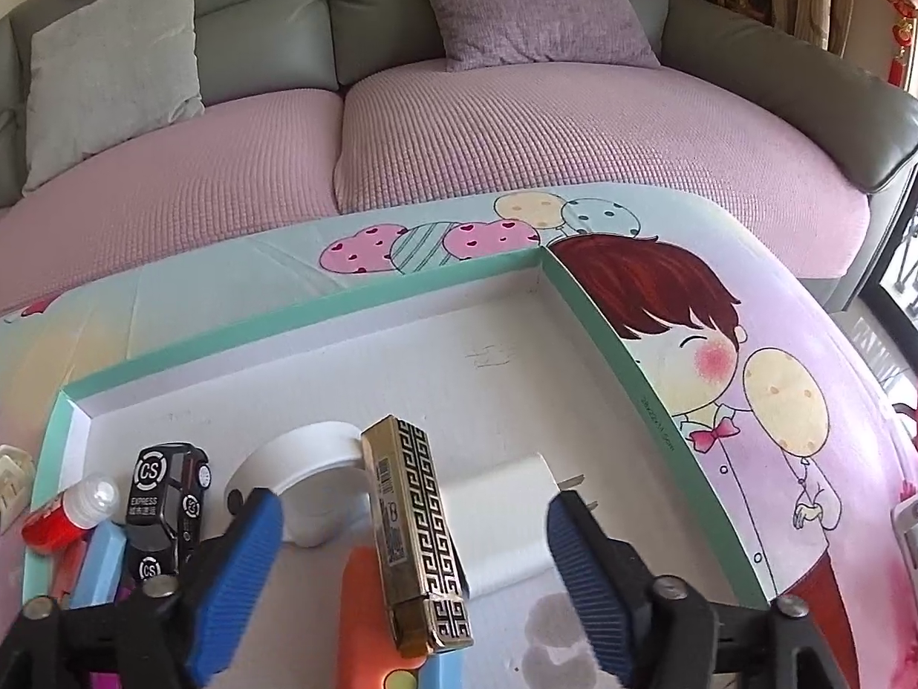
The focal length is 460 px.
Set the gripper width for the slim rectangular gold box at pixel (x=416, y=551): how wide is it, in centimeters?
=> 2.3cm
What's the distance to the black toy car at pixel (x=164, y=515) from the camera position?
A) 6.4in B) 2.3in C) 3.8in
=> A
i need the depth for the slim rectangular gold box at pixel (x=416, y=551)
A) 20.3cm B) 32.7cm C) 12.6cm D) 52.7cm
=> C
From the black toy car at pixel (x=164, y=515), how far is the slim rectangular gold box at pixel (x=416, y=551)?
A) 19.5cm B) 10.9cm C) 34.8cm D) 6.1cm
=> B
